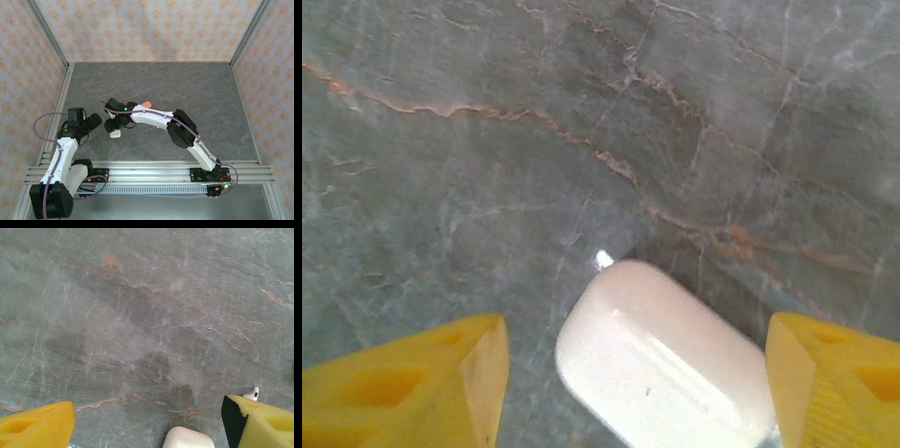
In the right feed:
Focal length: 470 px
Please report the distance between the fingertips and the white case at (660, 367). Measure in centimeters.
3.4cm
